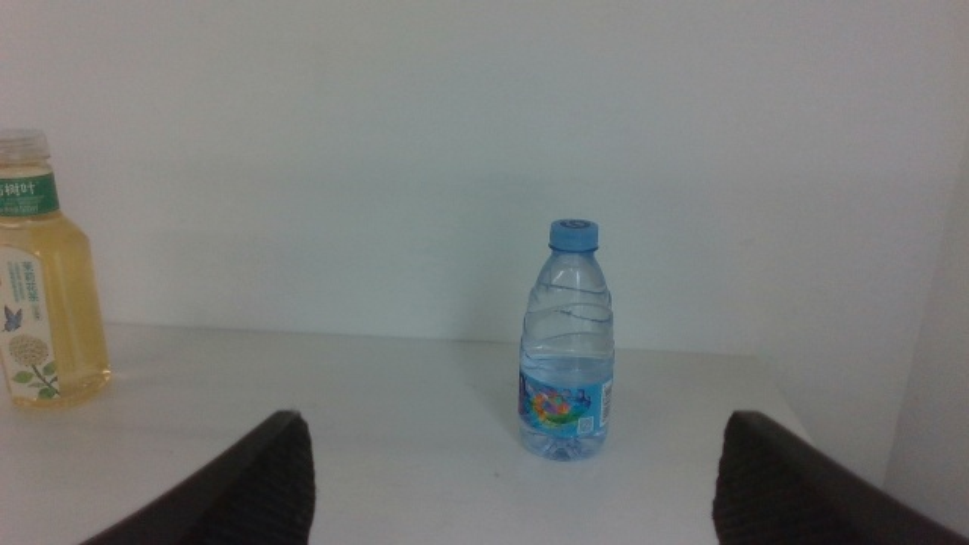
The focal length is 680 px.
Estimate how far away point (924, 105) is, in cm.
57.5
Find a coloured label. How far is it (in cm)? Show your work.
Pixel: (567, 411)
Endpoints: (519, 403), (610, 409)
Span in pixels = sqrt((610 - 519)^2 + (409 - 403)^2) = 91 px
Actual span ≈ 6.3 cm
Depth = focal length * actual span / span in pixels = 680 * 6.3 / 91 = 47.1 cm
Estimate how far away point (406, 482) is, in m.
0.460
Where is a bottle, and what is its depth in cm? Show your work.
Pixel: (567, 355)
Endpoints: (567, 220), (567, 459)
Span in pixels = 459 - 220 = 239 px
Actual span ≈ 16.7 cm
Depth = focal length * actual span / span in pixels = 680 * 16.7 / 239 = 47.5 cm
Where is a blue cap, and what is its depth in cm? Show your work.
Pixel: (573, 236)
Endpoints: (550, 236), (597, 236)
Span in pixels = 597 - 550 = 47 px
Actual span ≈ 3.0 cm
Depth = focal length * actual span / span in pixels = 680 * 3.0 / 47 = 43.4 cm
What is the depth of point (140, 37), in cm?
61.1
